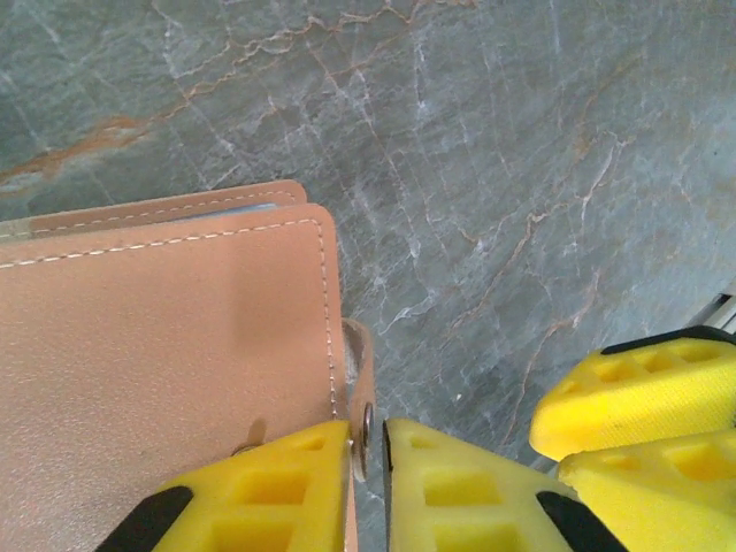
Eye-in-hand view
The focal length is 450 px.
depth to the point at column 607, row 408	5.2 inches
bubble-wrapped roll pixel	Not in frame
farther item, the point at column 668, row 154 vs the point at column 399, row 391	The point at column 668, row 154
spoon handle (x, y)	Not found
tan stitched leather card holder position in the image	column 161, row 344
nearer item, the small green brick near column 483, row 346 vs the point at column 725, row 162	No small green brick visible
